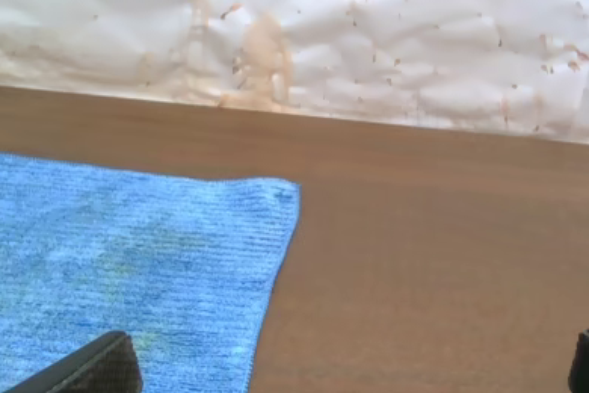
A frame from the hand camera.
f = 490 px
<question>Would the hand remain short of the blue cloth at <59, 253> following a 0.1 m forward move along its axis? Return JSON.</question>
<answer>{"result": true}</answer>
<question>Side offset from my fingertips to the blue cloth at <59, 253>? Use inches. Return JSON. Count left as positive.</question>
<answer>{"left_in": 8.8}</answer>
